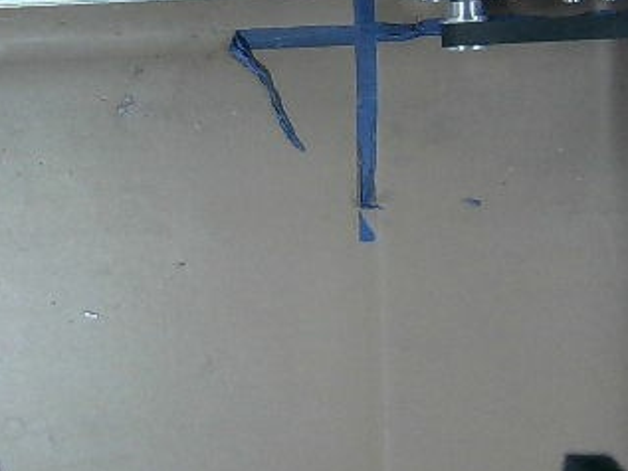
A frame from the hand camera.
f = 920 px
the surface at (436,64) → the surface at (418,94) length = 16 millimetres
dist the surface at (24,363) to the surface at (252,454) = 124 millimetres
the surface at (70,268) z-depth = 455 millimetres
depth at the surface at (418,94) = 449 millimetres
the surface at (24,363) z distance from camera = 462 millimetres
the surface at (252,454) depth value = 476 millimetres
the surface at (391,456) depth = 479 millimetres
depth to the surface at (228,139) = 448 millimetres
